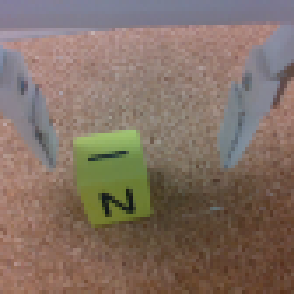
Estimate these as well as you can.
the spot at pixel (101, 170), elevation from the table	3.6 centimeters
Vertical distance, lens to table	17.1 centimeters
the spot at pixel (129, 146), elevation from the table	3.6 centimeters
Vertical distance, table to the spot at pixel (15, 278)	0.0 centimeters
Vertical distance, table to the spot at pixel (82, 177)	3.6 centimeters
